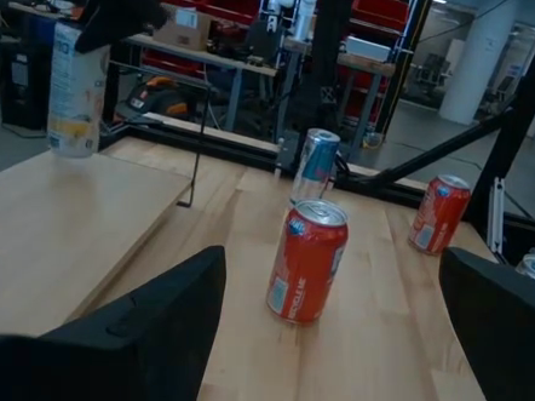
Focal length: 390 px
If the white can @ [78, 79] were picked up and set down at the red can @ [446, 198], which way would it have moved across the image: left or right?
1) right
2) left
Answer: 1
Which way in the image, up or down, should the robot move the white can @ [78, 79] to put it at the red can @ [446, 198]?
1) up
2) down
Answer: 2
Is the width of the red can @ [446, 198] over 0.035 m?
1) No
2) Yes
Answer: 2
